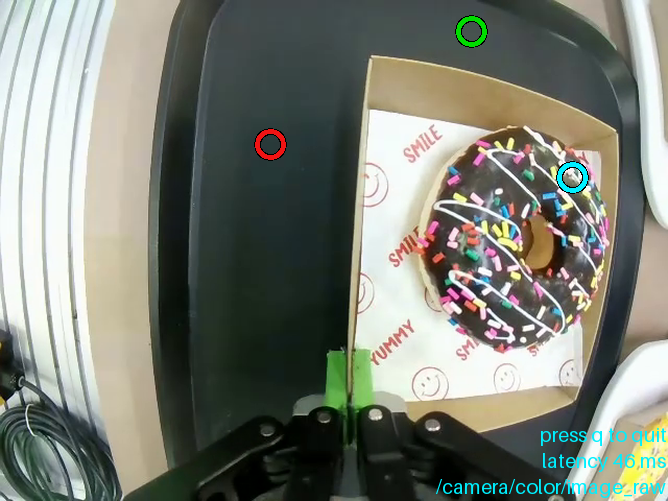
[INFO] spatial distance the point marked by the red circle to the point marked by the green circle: 11.7 centimetres
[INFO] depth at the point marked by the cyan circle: 12.1 centimetres
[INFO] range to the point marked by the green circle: 15.7 centimetres
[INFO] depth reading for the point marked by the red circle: 15.2 centimetres
